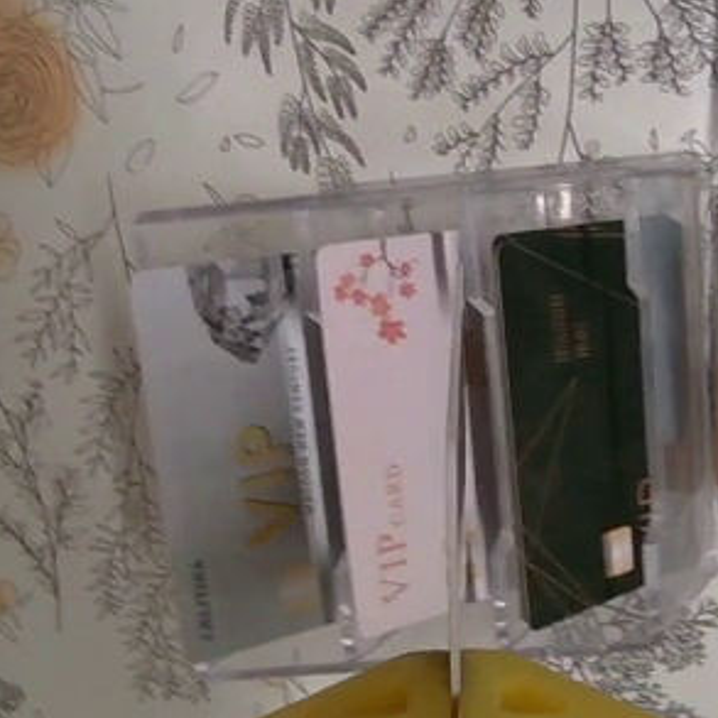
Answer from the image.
How much length does the thin credit card at x=569, y=309 have in metres? Digits only.
0.086
